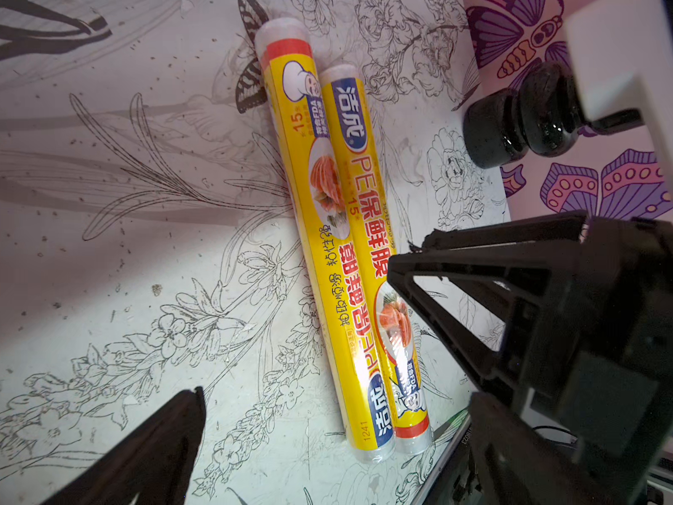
Input: In the actual world, the point at (20, 197) is how far from the point at (533, 374)? No need to be exact.
Output: The direct distance between the point at (20, 197) and the point at (533, 374) works out to 22 cm.
Input: Which is further off, the point at (20, 197) or the point at (459, 111)?
Output: Of the point at (20, 197) and the point at (459, 111), the camera is farther from the point at (459, 111).
Input: distance camera the point at (533, 374)
No need to be exact.
Output: From where the picture was taken, the point at (533, 374) is about 9 cm away.
Input: What depth does the camera see the point at (74, 374) at? No need to be exact.
Output: The point at (74, 374) appears at a camera distance of 14 cm.
Input: Is the point at (443, 400) more remote from the camera than the point at (55, 199)?
Output: Yes
